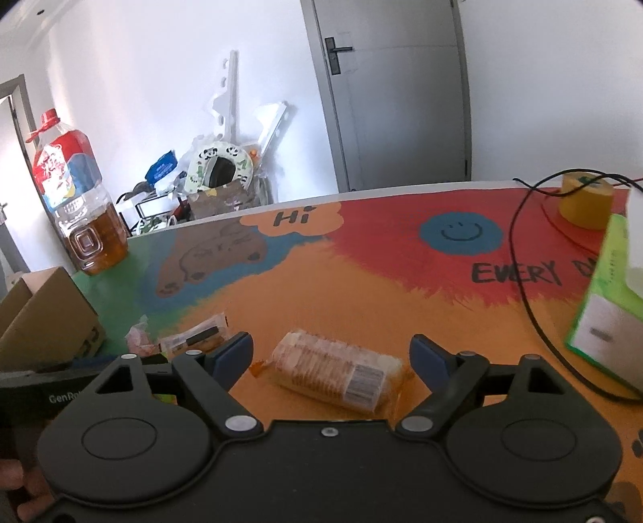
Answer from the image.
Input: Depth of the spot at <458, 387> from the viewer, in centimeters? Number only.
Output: 7.0
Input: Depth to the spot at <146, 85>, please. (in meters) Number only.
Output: 1.490
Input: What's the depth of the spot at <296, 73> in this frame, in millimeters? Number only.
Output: 1484
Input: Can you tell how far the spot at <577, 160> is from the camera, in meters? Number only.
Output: 0.658
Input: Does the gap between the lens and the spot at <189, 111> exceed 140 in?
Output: no
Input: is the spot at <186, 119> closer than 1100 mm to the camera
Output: no
